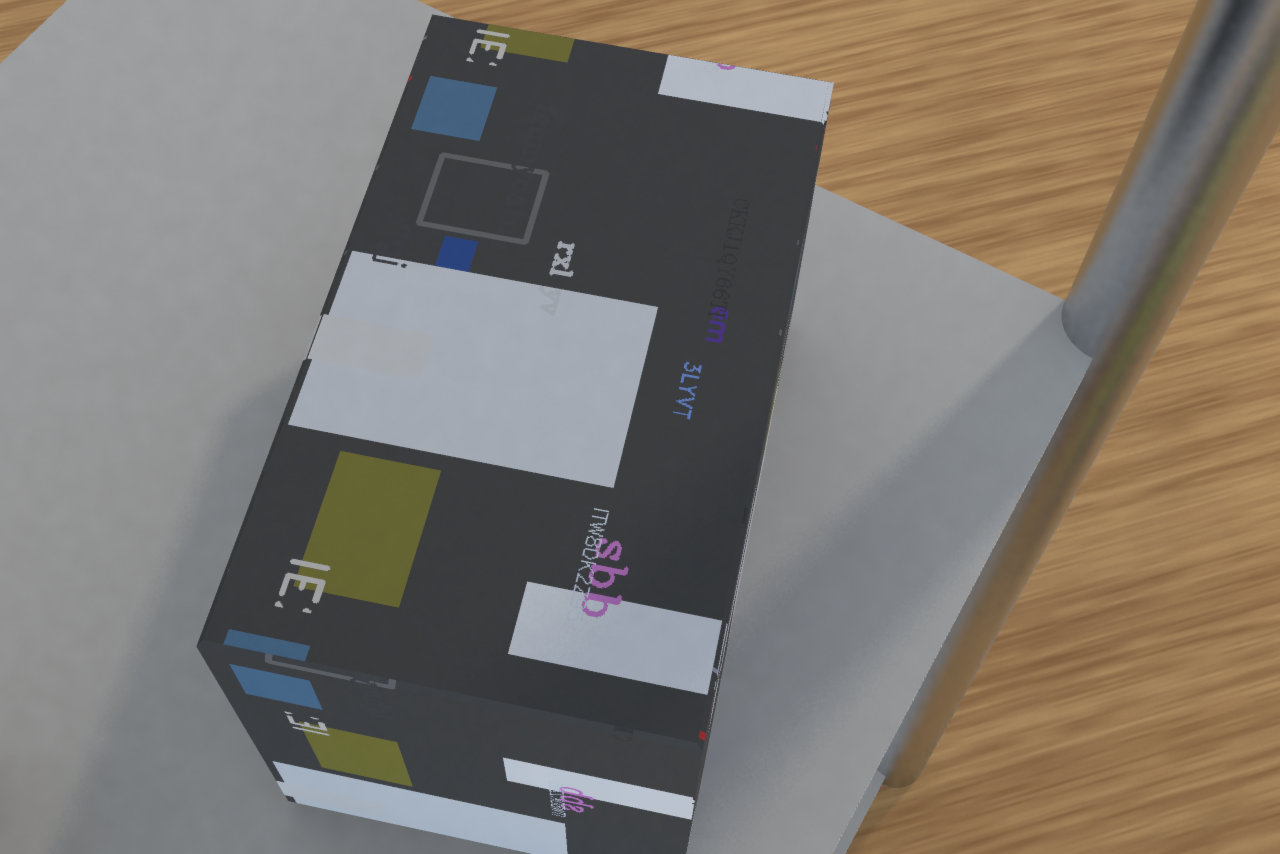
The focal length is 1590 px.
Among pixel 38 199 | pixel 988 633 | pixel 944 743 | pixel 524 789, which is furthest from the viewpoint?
pixel 944 743

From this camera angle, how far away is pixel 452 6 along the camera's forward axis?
2.473 feet

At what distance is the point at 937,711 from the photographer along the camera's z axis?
50.0cm

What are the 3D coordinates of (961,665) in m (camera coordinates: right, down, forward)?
(0.094, 0.070, 0.466)

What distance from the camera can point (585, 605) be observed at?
216 mm

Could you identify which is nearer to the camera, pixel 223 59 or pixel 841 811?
pixel 841 811

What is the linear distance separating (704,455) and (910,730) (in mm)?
317

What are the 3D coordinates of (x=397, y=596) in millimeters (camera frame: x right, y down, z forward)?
(-33, 23, 216)

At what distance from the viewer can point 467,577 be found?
0.714ft

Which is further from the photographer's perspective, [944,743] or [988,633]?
[944,743]

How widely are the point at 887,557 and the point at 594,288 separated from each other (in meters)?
0.091

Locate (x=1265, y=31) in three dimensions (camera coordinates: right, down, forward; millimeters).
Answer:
(95, -60, 241)

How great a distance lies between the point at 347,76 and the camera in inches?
14.03

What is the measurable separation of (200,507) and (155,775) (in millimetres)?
52

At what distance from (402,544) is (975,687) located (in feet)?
1.343

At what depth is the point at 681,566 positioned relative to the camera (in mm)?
219

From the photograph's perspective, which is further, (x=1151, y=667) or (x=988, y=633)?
(x=1151, y=667)

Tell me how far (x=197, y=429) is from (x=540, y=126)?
10.1 centimetres

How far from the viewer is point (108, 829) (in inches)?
10.70

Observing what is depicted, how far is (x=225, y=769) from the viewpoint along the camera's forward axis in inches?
10.92

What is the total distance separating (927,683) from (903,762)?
0.233 ft

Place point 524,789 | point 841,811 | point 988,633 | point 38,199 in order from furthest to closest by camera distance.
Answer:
point 988,633 > point 38,199 > point 841,811 > point 524,789

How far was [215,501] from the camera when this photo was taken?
0.303 m
